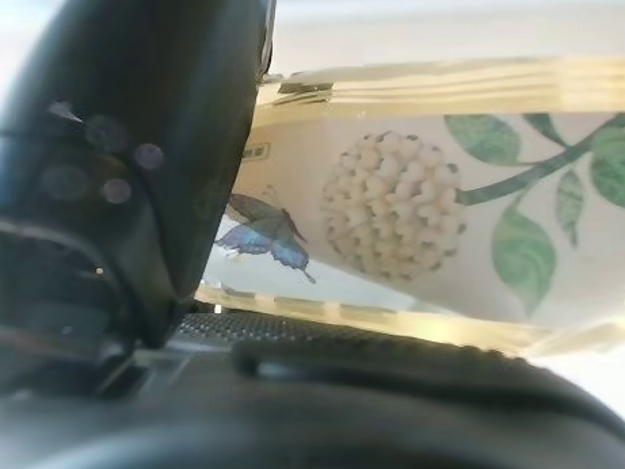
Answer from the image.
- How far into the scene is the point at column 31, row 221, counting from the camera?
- Approximately 4.0 cm.
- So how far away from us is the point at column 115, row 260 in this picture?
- Approximately 4.4 cm.
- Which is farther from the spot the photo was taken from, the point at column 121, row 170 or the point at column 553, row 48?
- The point at column 553, row 48.
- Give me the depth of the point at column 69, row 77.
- Approximately 4.5 cm.
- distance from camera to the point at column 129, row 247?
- Approximately 4.5 cm.
